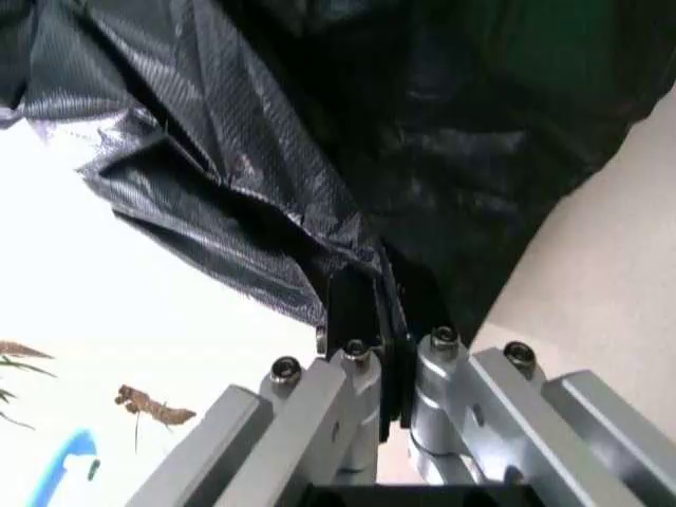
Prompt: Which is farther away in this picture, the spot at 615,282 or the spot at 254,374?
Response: the spot at 254,374

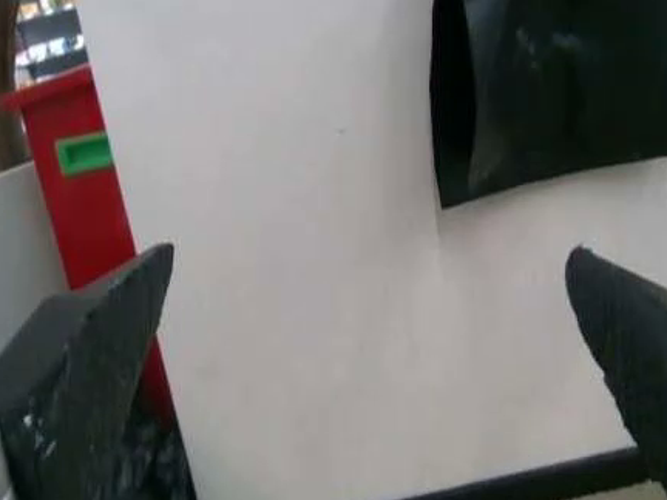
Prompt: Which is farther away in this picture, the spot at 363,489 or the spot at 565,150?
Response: the spot at 363,489

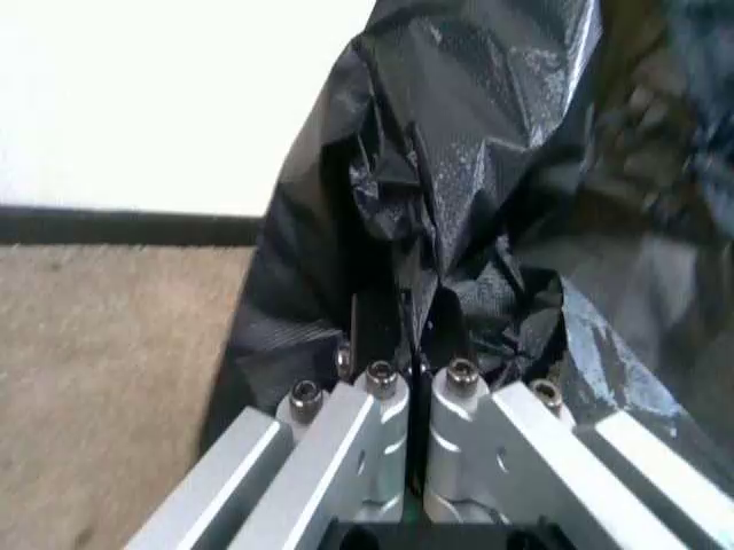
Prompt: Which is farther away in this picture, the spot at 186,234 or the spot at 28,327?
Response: the spot at 186,234

